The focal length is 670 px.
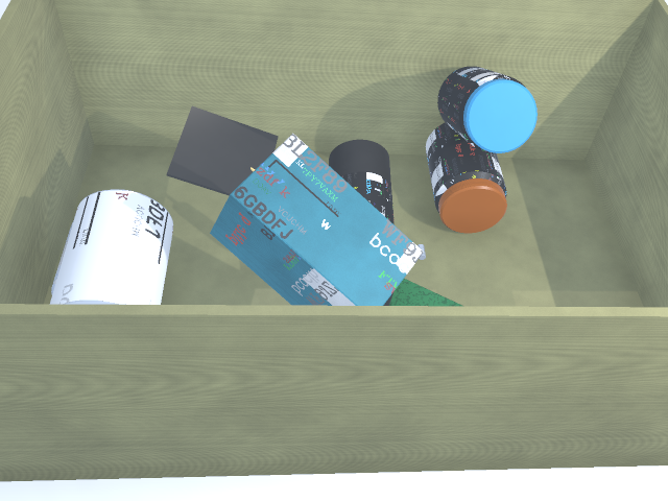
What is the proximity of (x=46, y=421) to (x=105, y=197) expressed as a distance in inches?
6.51

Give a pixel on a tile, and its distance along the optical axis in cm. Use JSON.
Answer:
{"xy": [218, 151], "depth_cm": 62.3}

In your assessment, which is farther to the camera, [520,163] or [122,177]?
[520,163]

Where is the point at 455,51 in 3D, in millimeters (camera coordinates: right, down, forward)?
(128, -209, 702)

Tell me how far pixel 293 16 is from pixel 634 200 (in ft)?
1.315

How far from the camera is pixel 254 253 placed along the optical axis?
50.2 centimetres

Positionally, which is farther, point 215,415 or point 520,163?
point 520,163

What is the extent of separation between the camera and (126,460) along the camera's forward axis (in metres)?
0.514

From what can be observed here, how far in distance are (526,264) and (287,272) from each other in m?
0.317

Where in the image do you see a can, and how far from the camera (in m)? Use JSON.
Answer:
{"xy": [116, 251], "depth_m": 0.490}

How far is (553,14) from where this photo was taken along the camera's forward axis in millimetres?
670

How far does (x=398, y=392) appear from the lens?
45.1 centimetres

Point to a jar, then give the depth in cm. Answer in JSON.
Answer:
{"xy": [464, 182], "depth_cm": 67.7}

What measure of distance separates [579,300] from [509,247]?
9.2 centimetres

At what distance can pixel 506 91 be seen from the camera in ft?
1.903

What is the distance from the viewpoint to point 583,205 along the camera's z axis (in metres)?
0.767

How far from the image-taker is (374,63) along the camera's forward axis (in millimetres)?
711

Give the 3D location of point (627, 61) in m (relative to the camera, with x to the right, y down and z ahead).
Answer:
(0.319, -0.206, 0.713)

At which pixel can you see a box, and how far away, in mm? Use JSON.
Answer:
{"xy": [313, 233], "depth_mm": 468}

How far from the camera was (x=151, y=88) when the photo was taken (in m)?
0.731
